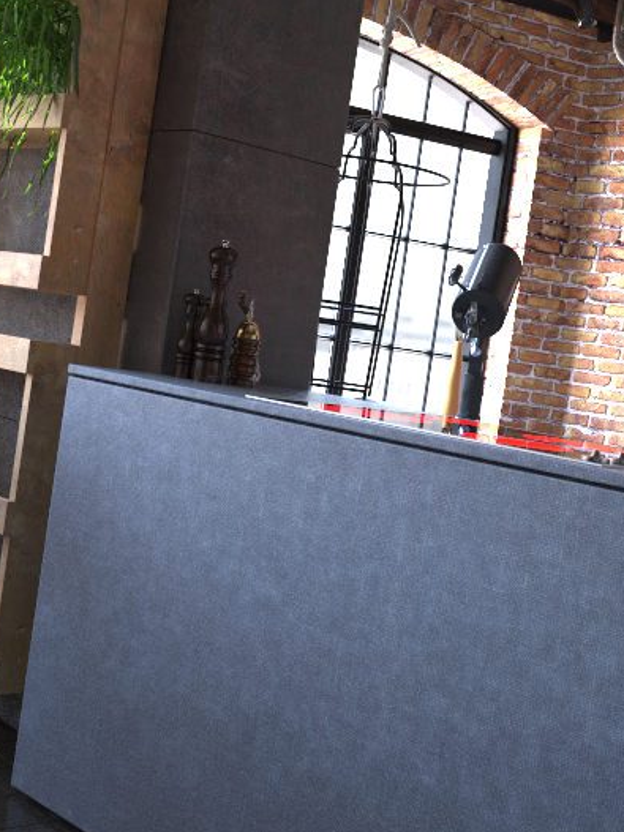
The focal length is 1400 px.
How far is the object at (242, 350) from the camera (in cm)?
289.6
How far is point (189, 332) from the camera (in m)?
2.79
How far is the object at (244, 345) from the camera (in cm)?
283.5
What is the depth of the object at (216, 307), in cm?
276.0
